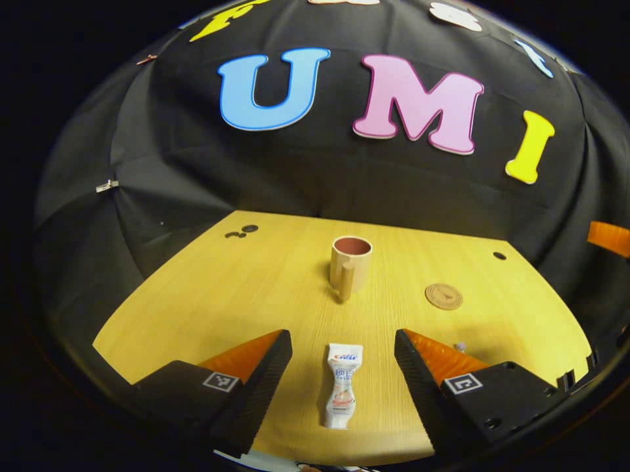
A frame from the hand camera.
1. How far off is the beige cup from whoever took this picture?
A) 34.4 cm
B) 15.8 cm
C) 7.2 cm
A) 34.4 cm
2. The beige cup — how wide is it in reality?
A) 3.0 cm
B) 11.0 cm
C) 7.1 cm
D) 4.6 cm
C) 7.1 cm
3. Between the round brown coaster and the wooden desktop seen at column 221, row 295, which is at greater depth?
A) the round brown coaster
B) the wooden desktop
A) the round brown coaster
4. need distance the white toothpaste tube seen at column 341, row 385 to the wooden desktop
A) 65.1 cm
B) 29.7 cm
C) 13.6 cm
B) 29.7 cm
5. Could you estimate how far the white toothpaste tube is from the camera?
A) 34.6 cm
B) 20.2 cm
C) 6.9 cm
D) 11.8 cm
B) 20.2 cm
